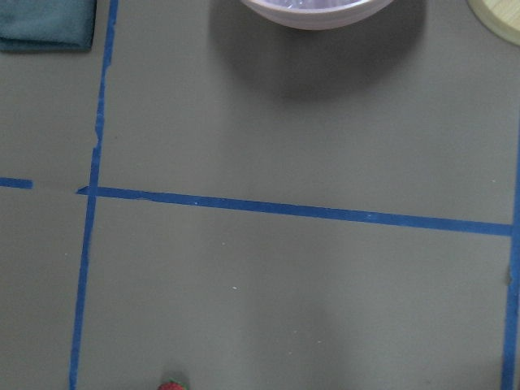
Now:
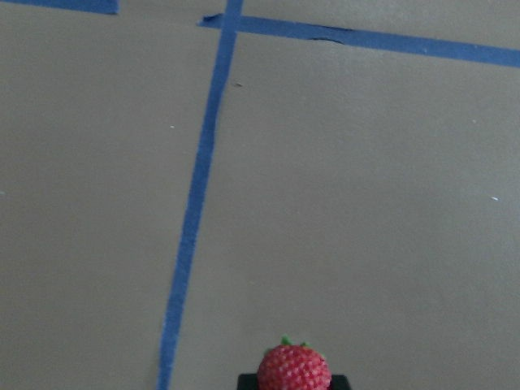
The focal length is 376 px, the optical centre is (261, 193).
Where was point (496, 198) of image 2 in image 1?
[236, 287]
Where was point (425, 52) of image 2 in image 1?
[196, 204]
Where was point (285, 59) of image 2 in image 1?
[122, 211]
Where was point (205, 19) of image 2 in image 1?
[78, 189]
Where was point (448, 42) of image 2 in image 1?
[208, 197]
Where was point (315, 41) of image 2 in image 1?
[138, 199]
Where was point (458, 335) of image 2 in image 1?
[218, 365]
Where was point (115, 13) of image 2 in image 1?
[31, 188]
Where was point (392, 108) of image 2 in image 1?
[180, 238]
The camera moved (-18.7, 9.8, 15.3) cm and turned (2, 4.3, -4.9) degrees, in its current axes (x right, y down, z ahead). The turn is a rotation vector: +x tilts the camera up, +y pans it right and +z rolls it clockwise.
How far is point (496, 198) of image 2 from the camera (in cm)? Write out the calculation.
Match in image 1: (236, 287)
Lens distortion: small
Corrected for the turn = (236, 287) rotated by (-2, -4.3, 4.9) degrees = (198, 298)
Disparity in x = 198 - 496 = -298 px
Pixels from centre = 198 - 261 = -63 px
Depth = (focal length * move right - pixels from centre * move ahead) / disparity = (376 * (-18.7) - (-63) * 15.3) / (-298) = (-7031.2 - (-963.9)) / (-298) = -6067.3 / (-298) = 20.4 cm
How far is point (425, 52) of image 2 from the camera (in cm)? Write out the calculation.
Match in image 1: (196, 204)
Lens distortion: small
Corrected for the turn = (196, 204) rotated by (-2, -4.3, 4.9) degrees = (165, 211)
Disparity in x = 165 - 425 = -260 px
Pixels from centre = 165 - 261 = -96 px
Depth = (focal length * move right - pixels from centre * move ahead) / disparity = (376 * (-18.7) - (-96) * 15.3) / (-260) = (-7031.2 - (-1468.8)) / (-260) = -5562.4 / (-260) = 21.4 cm
